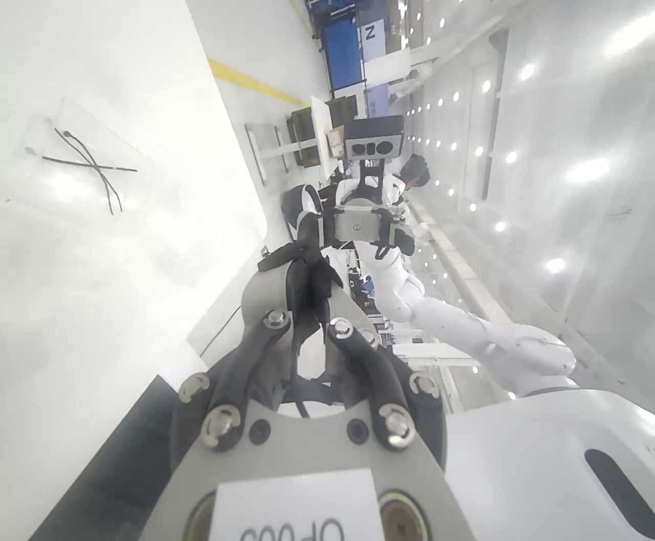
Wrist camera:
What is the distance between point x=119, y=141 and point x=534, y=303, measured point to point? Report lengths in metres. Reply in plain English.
It comes to 5.82 m.
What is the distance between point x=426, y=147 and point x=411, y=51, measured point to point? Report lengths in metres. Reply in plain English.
It comes to 2.00 m.
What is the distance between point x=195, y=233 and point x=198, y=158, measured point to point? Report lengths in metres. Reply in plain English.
It comes to 0.15 m.
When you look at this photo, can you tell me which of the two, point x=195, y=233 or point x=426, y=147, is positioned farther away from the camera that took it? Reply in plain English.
Point x=426, y=147 sits farther back.
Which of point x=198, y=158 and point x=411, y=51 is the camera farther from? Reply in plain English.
My answer is point x=411, y=51.
